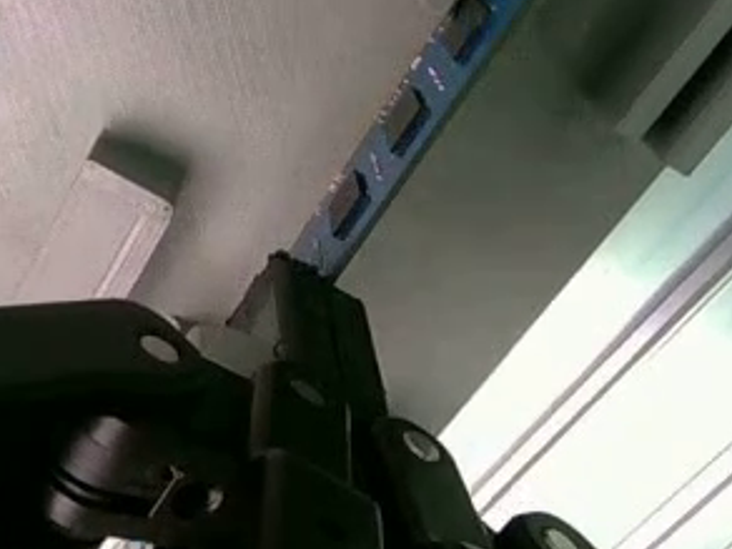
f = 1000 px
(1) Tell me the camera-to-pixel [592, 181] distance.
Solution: ~18.9 cm
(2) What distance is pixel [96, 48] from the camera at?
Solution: ~16.9 cm
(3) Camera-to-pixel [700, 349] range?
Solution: ~21.2 cm
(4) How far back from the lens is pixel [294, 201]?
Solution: ~18.5 cm
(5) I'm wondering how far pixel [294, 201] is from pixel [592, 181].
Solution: ~5.4 cm
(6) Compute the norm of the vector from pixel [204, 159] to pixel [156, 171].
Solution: ~0.9 cm
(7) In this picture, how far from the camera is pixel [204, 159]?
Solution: ~18.0 cm
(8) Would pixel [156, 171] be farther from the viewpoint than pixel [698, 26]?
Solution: yes
